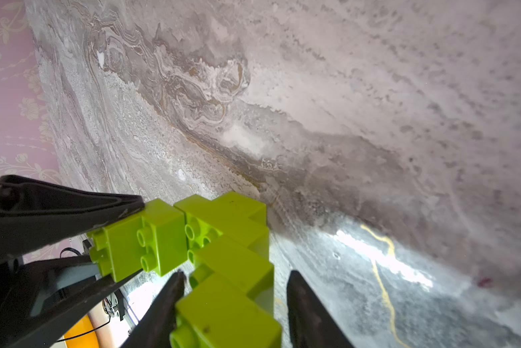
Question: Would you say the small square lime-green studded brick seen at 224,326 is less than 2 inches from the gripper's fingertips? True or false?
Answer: true

